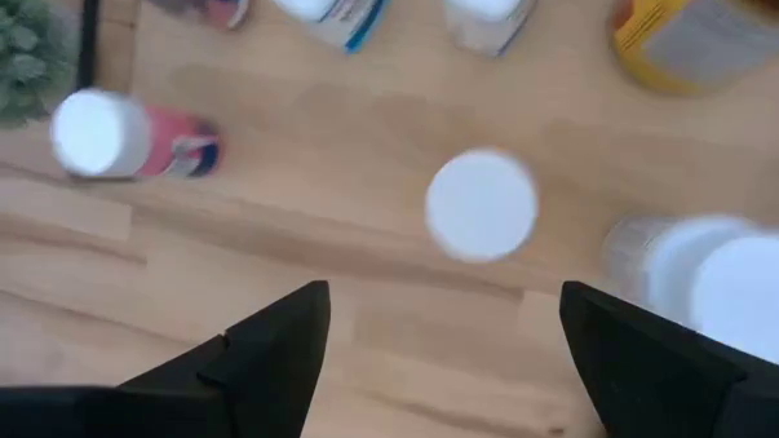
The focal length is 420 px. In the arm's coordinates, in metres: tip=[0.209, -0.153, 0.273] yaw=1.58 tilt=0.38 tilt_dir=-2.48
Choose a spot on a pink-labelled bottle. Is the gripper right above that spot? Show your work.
Pink-labelled bottle: at (122, 138)
Going straight down, the gripper lands at: (472, 259)
Error right in the picture ≈ -0.157 m
Error up in the picture ≈ 0.052 m
Picture right, in the arm's axes = (cos(yaw), sin(yaw)) = (cos(1.58), sin(1.58)) = (-0.009, 1.000)
Picture up, in the arm's axes = (-sin(yaw), cos(yaw)) = (-1.000, -0.009)
Move = error right × picture right + error up × picture up = -0.157 × (-0.009, 1.000) + 0.052 × (-1.000, -0.009) = (-0.051, -0.157) m
Goal = tip + move = (0.209, -0.153) + (-0.051, -0.157) = (0.158, -0.310) m
Length of the move = √((-0.051)² + (-0.157)²) = 0.165 m
Lined up (within 0.02 m)? 0.165 ≥ 0.02, so no
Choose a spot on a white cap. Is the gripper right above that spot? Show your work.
White cap: at (481, 204)
Going straight down, the gripper lands at: (472, 259)
Error right in the picture ≈ 0.003 m
Error up in the picture ≈ 0.023 m
Picture right, in the arm's axes = (cos(yaw), sin(yaw)) = (cos(1.58), sin(1.58)) = (-0.009, 1.000)
Picture up, in the arm's axes = (-sin(yaw), cos(yaw)) = (-1.000, -0.009)
Move = error right × picture right + error up × picture up = 0.003 × (-0.009, 1.000) + 0.023 × (-1.000, -0.009) = (-0.023, 0.003) m
Goal = tip + move = (0.209, -0.153) + (-0.023, 0.003) = (0.186, -0.150) m
Length of the move = √((-0.023)² + 0.003²) = 0.023 m
Lined up (within 0.02 m)? 0.023 ≥ 0.02, so no
